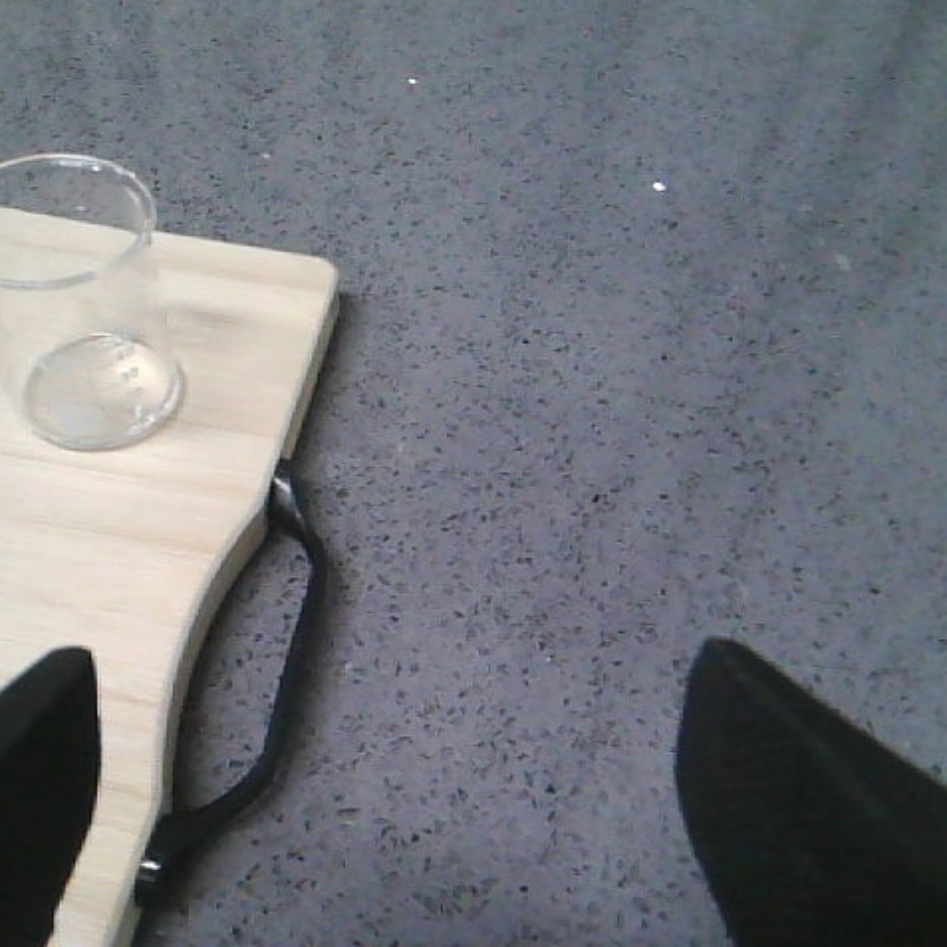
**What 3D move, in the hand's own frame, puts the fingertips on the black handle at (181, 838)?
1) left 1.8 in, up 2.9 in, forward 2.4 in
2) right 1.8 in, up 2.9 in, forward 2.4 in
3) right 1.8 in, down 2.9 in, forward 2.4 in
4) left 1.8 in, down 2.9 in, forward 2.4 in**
4

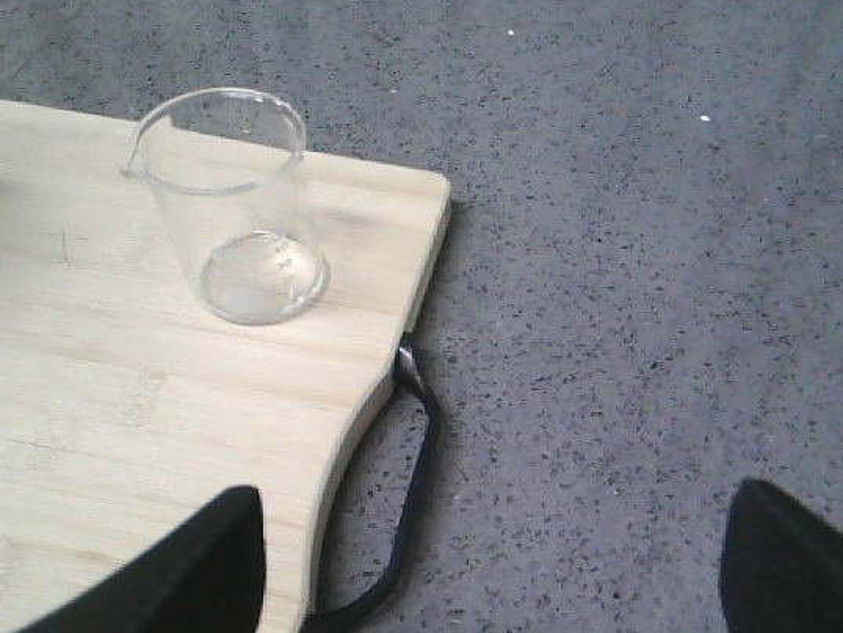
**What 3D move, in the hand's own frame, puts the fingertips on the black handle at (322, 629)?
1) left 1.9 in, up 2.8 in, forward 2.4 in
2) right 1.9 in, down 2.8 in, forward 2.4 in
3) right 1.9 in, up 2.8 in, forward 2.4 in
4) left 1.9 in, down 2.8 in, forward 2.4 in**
4

